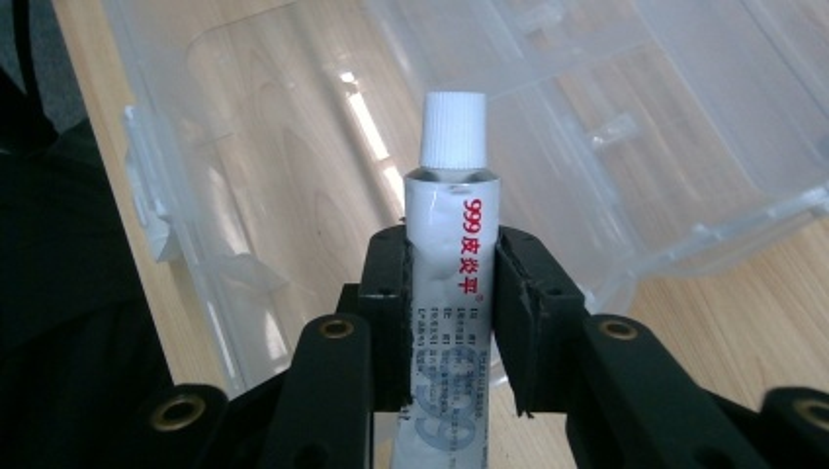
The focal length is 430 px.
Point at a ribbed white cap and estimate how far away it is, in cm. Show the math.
Pixel: (452, 145)
Endpoints: (453, 92), (453, 169)
Span in pixels = 169 - 92 = 77 px
True span ~ 1.6 cm
Distance from the camera = focal length * true span / span in pixels = 430 * 1.6 / 77 = 8.9 cm
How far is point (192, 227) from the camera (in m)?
0.202
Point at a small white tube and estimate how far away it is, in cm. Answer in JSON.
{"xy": [452, 188], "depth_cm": 8.8}
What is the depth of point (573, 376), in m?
0.074
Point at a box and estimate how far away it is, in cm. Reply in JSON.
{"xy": [657, 96], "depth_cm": 33.7}
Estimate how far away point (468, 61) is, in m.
0.335
